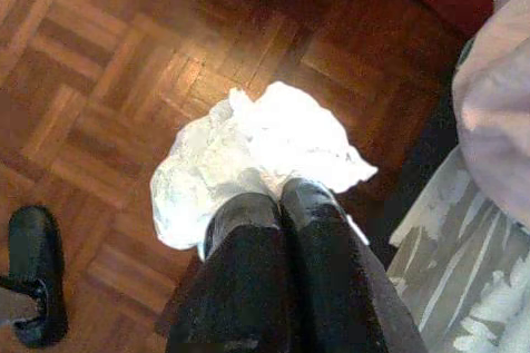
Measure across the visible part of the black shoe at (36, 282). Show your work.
True size ~ 20.4 cm
Endpoints: (32, 206), (41, 347)
Apparent size = sqrt((41 - 32)**2 + (347 - 206)**2) = 141 px
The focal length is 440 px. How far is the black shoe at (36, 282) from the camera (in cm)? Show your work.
Depth = focal length * true size / apparent size = 440 * 20.4 / 141 = 63.7 cm
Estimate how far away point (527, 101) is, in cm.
23.1
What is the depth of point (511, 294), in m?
0.25
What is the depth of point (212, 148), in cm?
10.8
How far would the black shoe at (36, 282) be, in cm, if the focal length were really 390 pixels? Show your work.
Depth = focal length * true size / apparent size = 390 * 20.4 / 141 = 56.4 cm
